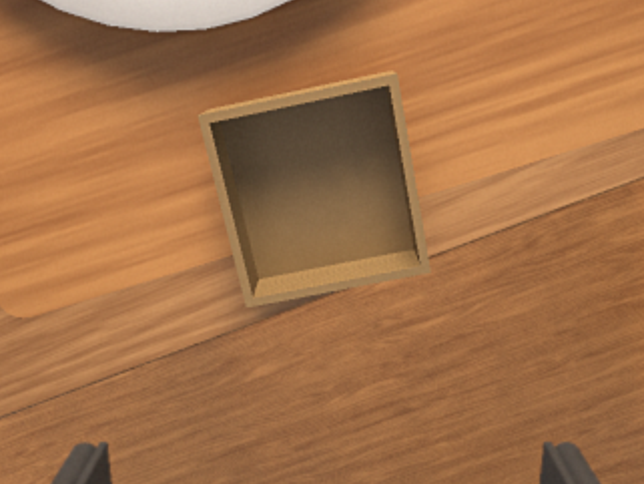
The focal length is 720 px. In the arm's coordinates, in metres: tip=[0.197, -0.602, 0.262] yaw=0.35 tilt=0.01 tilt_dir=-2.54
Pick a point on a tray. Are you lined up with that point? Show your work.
Tray: at (317, 189)
Spot straight below the gripper: (330, 193)
Gap right in the picture ≈ -0.007 m
Gap up in the picture ≈ 0.001 m
Picture right, in the arm's axes = (cos(yaw), sin(yaw)) = (cos(0.35), sin(0.35)) = (0.939, 0.343)
Picture up, in the arm's axes = (-sin(yaw), cos(yaw)) = (-0.343, 0.939)
Move = gap right × picture right + gap up × picture up = -0.007 × (0.939, 0.343) + 0.001 × (-0.343, 0.939) = (-0.007, -0.001) m
Goal = tip + move = (0.197, -0.602) + (-0.007, -0.001) = (0.190, -0.603) m
Length of the move = √((-0.007)² + (-0.001)²) = 0.007 m
Lined up (within 0.02 m)? 0.007 < 0.02, so yes
